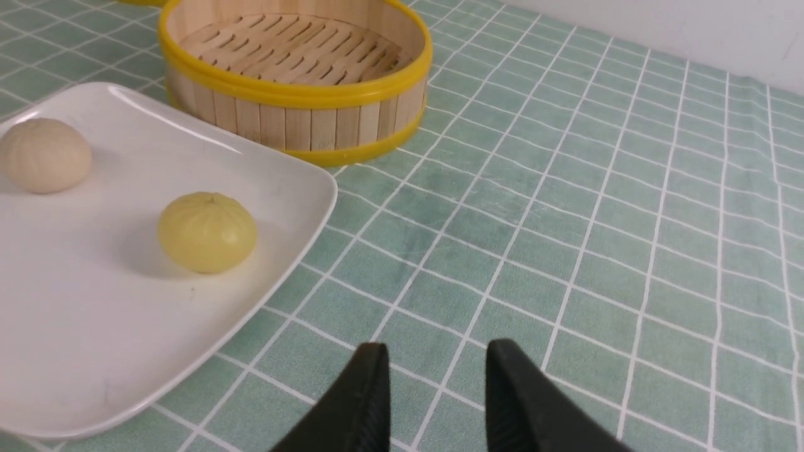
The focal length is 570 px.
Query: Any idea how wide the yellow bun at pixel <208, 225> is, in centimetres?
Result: ~5.1 centimetres
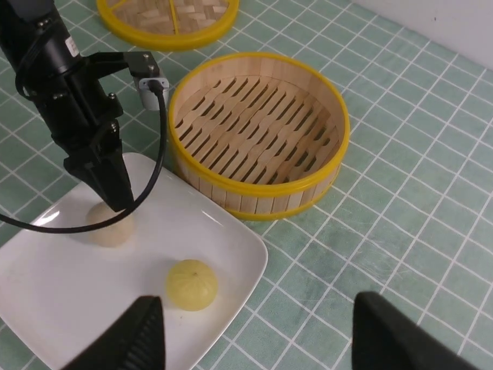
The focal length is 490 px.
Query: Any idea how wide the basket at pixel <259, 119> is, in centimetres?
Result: ~22.7 centimetres
